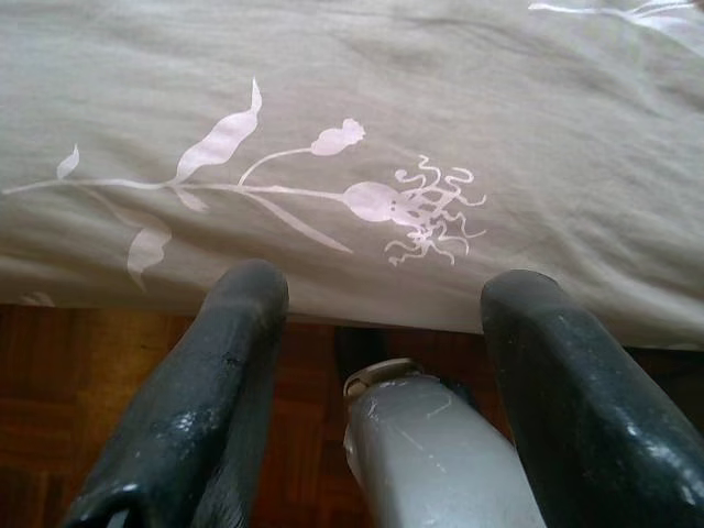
(1) Please compute the straight-line distance between the point at (667, 219) and the point at (66, 153).
a. 13.2 in b. 23.2 in c. 40.8 in
Solution: a. 13.2 in
(2) quick q: the point at (648, 274) under 6 in from the cam?
a. Yes b. No
Solution: b. No
(3) Between the point at (677, 292) and the point at (426, 166), how far is it?
a. 6.5 in b. 4.1 in c. 10.3 in
Solution: a. 6.5 in
(4) How far does the camera sit from the point at (667, 219)?
a. 4.7 in b. 9.8 in
Solution: b. 9.8 in
(5) Estimate depth: the point at (66, 153).
a. 9.7 in b. 3.9 in c. 6.1 in d. 15.3 in
Solution: a. 9.7 in
(6) For this image, determine the depth of the point at (182, 95).
a. 5.4 in b. 9.8 in c. 17.6 in d. 3.0 in
Solution: b. 9.8 in
(7) What is the distance between the camera and the point at (58, 197)?
a. 9.8 in b. 16.3 in c. 27.2 in d. 45.3 in
Solution: a. 9.8 in
